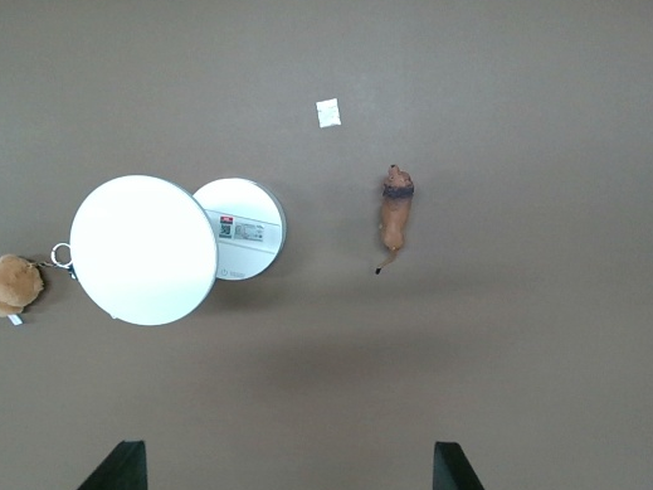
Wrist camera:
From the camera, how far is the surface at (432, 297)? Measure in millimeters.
594 mm

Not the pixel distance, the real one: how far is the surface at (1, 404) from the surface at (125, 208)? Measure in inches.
18.0 in

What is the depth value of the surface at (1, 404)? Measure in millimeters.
634 mm

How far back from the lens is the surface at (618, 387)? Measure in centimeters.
59.9 cm

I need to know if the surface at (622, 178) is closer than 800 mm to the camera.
Yes

